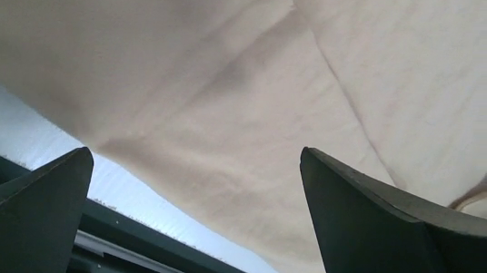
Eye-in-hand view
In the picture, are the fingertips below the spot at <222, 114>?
yes
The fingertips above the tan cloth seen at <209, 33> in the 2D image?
no
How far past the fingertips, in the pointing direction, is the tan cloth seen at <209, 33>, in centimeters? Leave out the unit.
4.6
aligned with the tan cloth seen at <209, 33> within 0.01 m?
no
